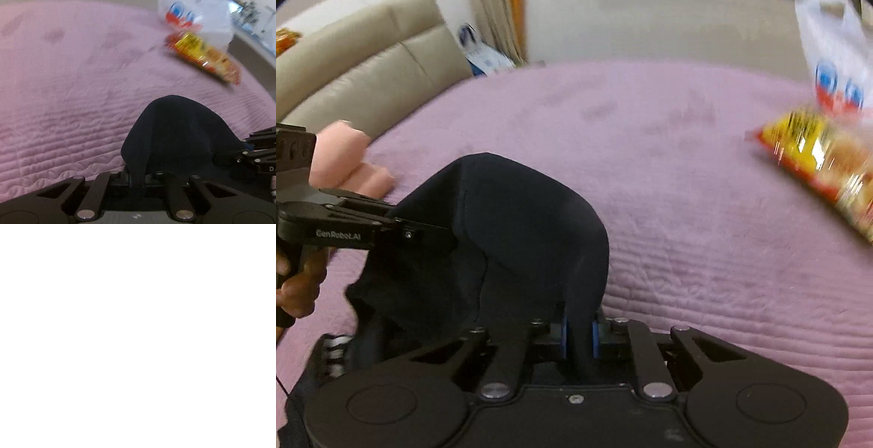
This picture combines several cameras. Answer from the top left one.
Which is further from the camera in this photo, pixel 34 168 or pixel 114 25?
pixel 114 25

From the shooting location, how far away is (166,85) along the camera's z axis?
320 mm

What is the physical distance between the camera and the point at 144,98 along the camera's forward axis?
271 mm

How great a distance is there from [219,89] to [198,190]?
0.389 meters

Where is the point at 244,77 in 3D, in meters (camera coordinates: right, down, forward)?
(0.452, -0.155, 0.605)

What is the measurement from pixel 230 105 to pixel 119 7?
66.5 centimetres

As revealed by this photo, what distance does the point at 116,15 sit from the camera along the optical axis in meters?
0.575

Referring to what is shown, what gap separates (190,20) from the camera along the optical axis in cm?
60.8

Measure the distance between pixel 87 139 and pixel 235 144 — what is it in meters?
0.197

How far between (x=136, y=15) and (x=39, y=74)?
22.70 inches

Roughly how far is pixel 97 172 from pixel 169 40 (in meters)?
0.416

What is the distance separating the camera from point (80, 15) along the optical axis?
0.475 m

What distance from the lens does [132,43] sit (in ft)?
1.350

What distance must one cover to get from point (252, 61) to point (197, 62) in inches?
62.78

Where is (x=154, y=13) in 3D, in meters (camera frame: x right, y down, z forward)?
(0.094, -0.541, 0.812)

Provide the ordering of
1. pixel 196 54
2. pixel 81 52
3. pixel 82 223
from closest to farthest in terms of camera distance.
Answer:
pixel 82 223 < pixel 81 52 < pixel 196 54

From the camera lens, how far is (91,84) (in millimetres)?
254

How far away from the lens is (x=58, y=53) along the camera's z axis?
0.287 m

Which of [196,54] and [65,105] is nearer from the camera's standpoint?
[65,105]

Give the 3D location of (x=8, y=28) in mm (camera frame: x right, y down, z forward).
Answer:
(-351, -239, 315)

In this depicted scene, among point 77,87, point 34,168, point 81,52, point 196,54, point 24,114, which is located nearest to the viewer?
point 34,168

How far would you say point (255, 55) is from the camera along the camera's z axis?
4.706ft

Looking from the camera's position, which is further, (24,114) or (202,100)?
(202,100)
